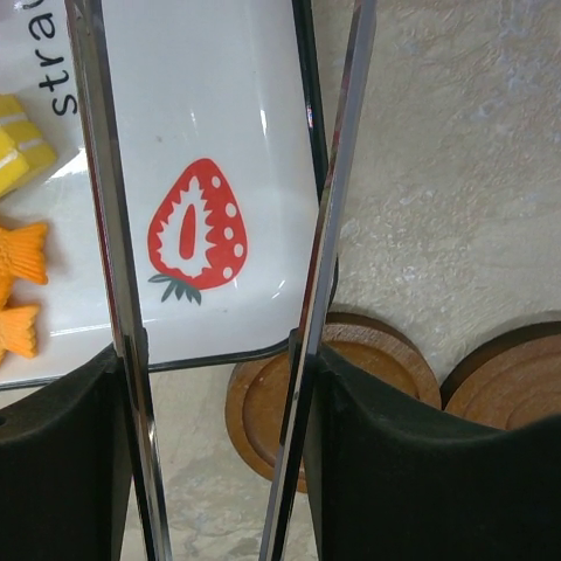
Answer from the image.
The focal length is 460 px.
1. To reach the brown round coaster at pixel 371,345, which way would the strawberry tray at pixel 217,160 need to slide across the image, right or left?
right
2. Picture-wise, does getting the strawberry tray at pixel 217,160 to the brown round coaster at pixel 371,345 require moving it down or up?
down
